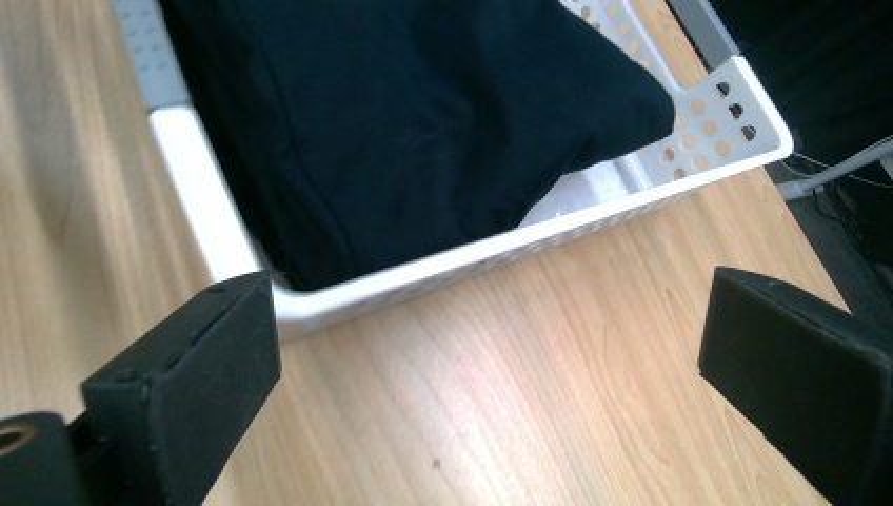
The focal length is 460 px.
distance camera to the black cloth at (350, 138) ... 17 centimeters
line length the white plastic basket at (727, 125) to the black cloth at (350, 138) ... 23 centimeters
